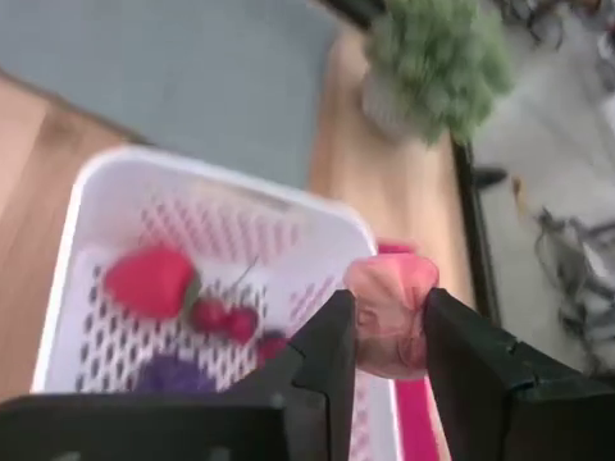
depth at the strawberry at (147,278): 0.21m
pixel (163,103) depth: 0.29m
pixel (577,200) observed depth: 3.46m
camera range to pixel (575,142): 4.03m
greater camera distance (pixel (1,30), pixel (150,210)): pixel (1,30)
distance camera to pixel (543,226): 2.83m
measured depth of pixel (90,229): 0.20m
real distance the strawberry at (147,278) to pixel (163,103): 0.13m
